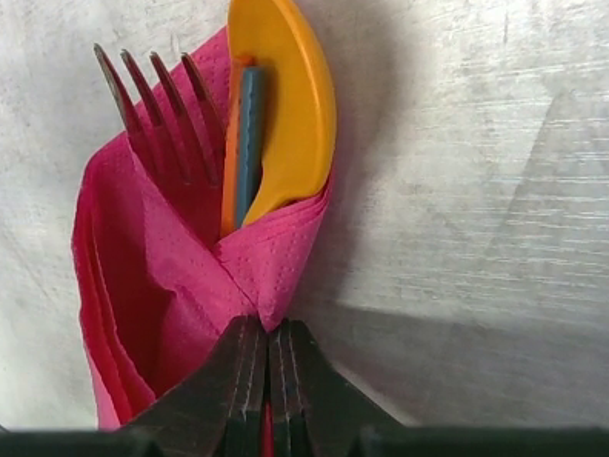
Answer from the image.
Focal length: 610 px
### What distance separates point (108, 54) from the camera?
18.2 cm

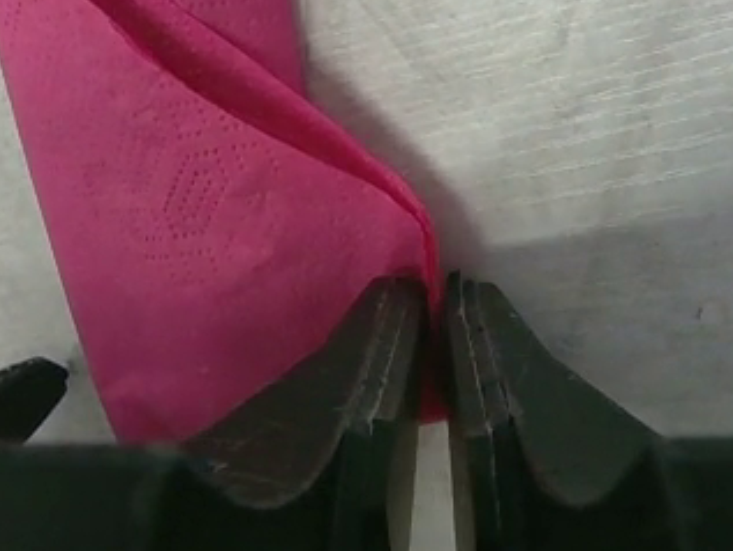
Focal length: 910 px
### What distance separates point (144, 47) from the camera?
14.8 cm

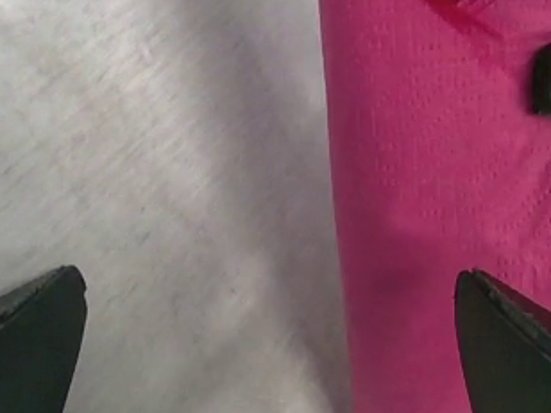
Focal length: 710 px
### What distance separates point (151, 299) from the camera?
17.1 cm

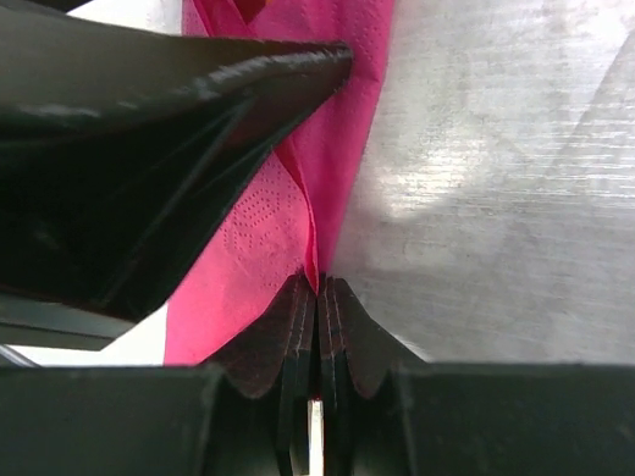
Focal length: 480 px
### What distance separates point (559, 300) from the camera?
11.2 cm

